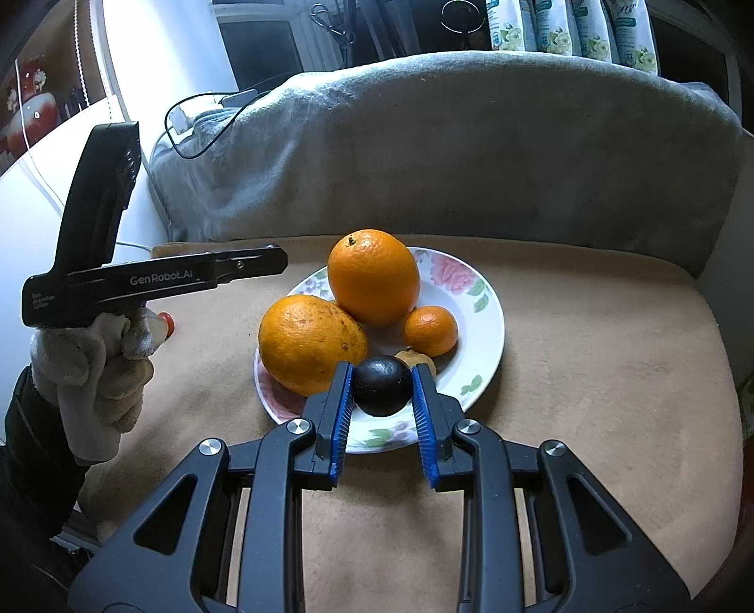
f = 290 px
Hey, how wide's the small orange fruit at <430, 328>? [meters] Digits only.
0.035
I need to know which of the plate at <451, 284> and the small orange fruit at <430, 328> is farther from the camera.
plate
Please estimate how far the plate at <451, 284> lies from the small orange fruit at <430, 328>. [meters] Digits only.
0.056
